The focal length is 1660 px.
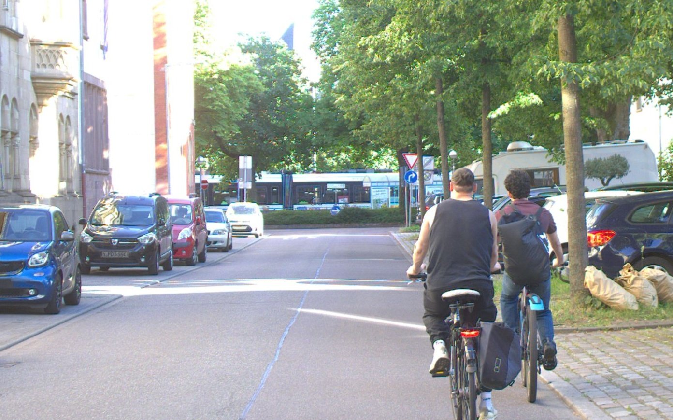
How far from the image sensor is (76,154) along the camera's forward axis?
45540mm

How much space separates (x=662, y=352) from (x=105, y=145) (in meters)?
35.7

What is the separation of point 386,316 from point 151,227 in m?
14.7

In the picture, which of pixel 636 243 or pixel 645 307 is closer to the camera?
pixel 645 307

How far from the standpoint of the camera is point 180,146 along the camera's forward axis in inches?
2793

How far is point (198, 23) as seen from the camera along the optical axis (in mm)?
76185

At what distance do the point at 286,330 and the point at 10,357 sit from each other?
3584 mm

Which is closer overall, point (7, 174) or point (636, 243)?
point (636, 243)

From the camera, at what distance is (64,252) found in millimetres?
23574

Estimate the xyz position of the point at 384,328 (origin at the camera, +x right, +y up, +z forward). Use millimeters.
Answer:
(599, -1468, 20741)

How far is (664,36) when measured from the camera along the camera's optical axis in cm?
1617

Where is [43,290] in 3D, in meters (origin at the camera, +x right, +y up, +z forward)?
(-4.08, -1.11, 23.13)

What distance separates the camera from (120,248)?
3567 centimetres

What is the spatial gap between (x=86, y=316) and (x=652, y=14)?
422 inches

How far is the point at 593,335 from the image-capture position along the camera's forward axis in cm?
1833

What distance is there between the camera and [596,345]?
1724 centimetres

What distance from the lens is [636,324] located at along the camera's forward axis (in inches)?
742

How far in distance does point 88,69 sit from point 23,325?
64.1ft

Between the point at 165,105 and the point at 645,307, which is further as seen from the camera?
the point at 165,105

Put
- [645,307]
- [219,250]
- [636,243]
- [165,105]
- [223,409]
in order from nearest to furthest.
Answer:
[223,409] < [645,307] < [636,243] < [219,250] < [165,105]

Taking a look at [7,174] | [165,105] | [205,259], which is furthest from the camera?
[165,105]

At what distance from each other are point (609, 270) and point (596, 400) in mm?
8662

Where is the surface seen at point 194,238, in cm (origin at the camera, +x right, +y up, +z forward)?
(-364, -73, 4250)
